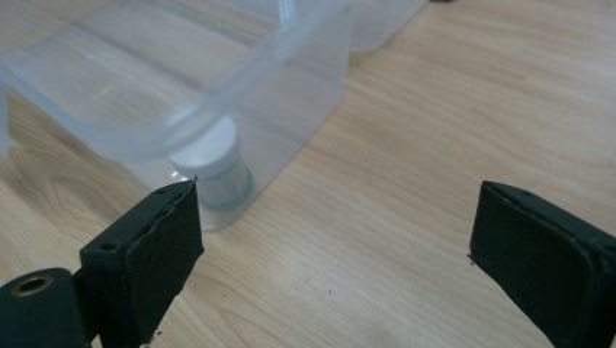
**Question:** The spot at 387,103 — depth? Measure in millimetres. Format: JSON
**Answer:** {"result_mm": 257}

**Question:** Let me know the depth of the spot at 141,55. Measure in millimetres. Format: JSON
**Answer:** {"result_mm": 303}

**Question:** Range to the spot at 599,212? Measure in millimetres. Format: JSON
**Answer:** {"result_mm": 199}

